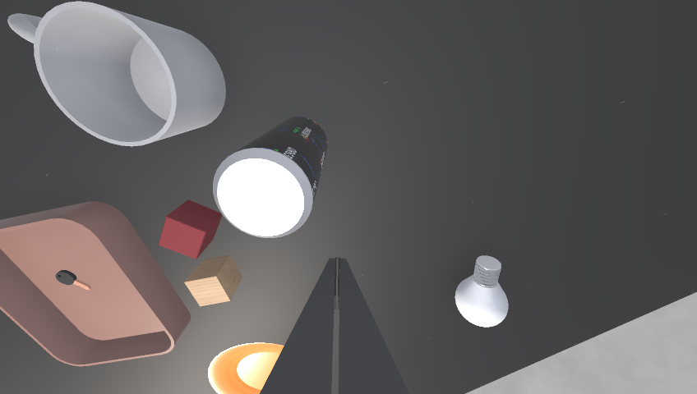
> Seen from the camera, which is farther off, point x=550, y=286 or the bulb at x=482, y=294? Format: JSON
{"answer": "point x=550, y=286"}
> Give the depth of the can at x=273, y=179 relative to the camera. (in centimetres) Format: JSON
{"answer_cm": 12.6}
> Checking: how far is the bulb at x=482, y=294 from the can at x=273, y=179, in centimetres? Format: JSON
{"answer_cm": 27.4}
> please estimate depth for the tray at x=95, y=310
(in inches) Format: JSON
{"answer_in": 13.5}
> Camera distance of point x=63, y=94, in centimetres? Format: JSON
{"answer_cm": 16.8}
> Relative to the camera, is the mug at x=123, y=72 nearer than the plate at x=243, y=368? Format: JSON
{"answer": true}
